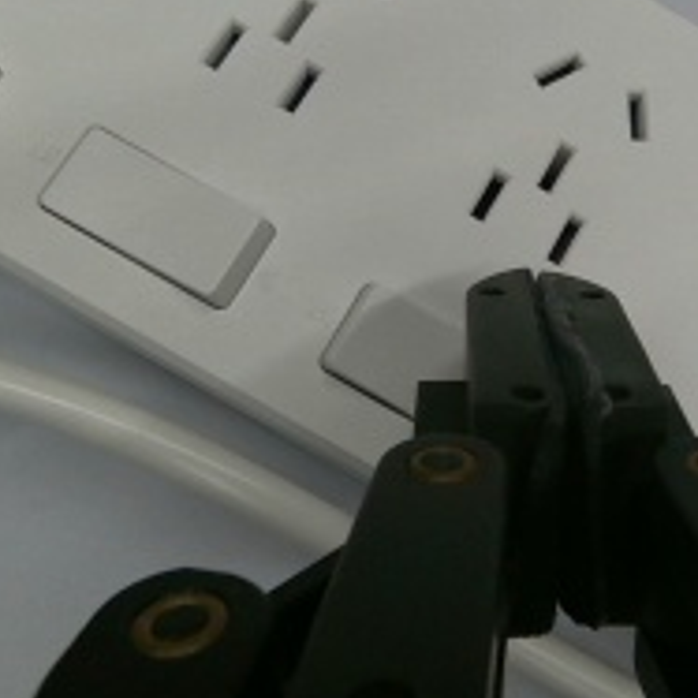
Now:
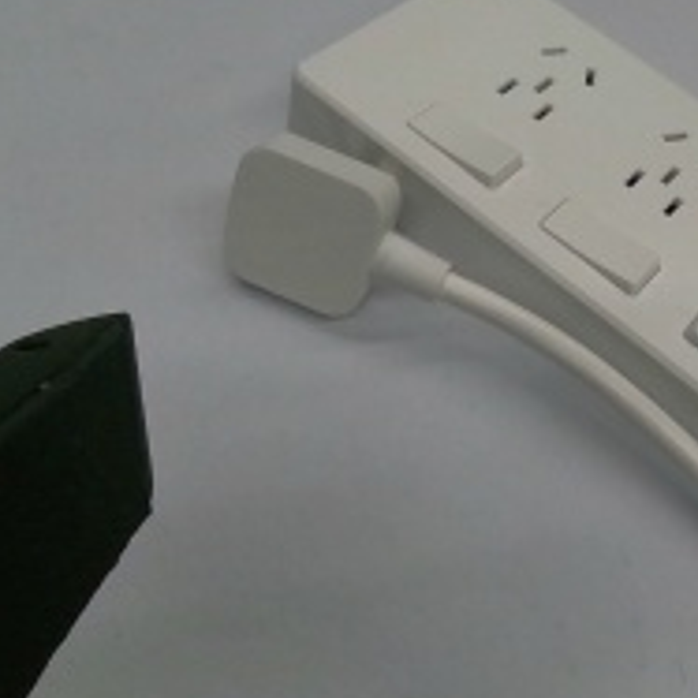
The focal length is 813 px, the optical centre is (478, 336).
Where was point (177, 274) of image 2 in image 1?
out of view
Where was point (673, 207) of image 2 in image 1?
[301, 89]
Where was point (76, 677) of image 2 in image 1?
out of view
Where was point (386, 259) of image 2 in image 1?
out of view
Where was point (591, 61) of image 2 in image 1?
out of view
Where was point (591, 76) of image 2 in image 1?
out of view
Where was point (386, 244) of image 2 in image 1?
out of view
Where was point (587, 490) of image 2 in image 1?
hidden
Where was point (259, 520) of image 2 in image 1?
out of view
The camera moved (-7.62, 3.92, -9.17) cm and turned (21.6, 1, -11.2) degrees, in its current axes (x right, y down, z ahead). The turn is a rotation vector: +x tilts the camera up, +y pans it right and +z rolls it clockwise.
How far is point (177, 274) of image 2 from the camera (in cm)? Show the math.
Match in image 1: out of view, so can't triangulate
Estimated depth ≈ 20.1 cm
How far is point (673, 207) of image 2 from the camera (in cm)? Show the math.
Match in image 1: (301, 89)
Lens distortion: small
Corrected for the turn = (301, 89) rotated by (-21.6, -1, 11.2) degrees = (315, 371)
Shift in x = 315 - 673 = -358 px
Pixels from centre = 315 - 478 = -163 px
Depth = (focal length * move right - pixels from centre * move ahead) / shift = (813 * (-7.62) - (-163) * (-9.17)) / (-358) = (-6195.06 - 1494.71) / (-358) = -7689.77 / (-358) = 21.5 cm
